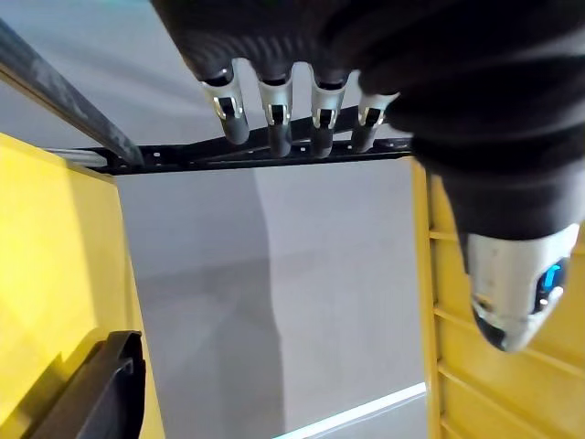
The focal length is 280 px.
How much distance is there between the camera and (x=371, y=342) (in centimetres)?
93.9

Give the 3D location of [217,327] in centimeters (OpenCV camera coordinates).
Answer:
(-22.1, 25.1, 77.9)

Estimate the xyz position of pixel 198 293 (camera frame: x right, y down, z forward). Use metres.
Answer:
(-0.265, 0.153, 0.762)

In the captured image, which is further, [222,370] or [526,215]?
[222,370]

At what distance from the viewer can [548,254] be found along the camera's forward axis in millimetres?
75

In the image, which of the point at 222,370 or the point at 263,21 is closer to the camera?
the point at 263,21

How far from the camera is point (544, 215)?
67 mm

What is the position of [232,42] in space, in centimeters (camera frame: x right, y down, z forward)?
(-1.5, -4.5, 6.7)

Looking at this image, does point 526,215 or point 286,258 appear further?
point 286,258

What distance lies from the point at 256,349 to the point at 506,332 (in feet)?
2.614

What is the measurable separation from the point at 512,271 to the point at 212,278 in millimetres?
758

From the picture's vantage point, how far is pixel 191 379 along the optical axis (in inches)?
29.88

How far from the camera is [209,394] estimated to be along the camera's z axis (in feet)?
2.542

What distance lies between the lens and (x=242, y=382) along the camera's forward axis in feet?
2.640

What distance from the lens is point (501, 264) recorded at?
3.26 inches

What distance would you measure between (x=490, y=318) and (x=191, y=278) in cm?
74.8

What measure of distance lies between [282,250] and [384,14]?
31.34 inches

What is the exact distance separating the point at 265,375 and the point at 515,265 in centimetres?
85.8

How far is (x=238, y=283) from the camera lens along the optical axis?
2.612 feet

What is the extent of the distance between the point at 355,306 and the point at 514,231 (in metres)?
0.886

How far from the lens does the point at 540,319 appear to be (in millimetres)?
93
